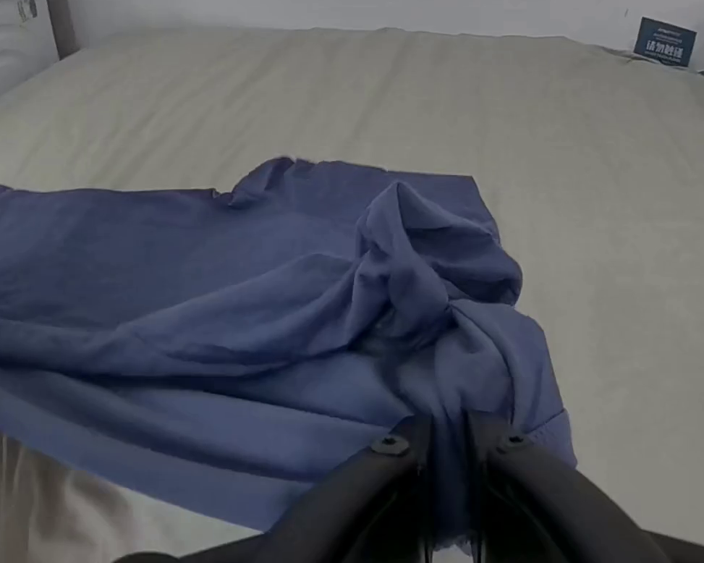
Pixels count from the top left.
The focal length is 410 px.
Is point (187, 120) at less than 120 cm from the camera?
yes
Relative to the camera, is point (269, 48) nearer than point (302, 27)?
yes
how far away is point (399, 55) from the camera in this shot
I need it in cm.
68.5 cm
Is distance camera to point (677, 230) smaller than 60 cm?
yes
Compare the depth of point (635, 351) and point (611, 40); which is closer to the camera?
point (635, 351)
